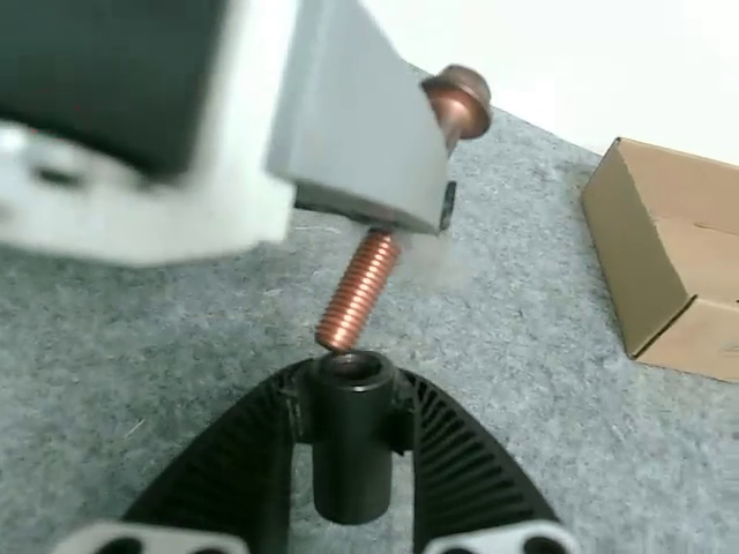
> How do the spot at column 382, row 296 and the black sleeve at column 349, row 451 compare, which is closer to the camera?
The black sleeve at column 349, row 451
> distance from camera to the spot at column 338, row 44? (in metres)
About 0.064 metres
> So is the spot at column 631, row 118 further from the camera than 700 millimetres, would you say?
No
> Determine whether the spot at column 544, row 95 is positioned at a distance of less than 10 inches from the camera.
No
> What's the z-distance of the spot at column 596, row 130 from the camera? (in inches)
About 17.1 inches
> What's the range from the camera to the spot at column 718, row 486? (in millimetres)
About 240 millimetres
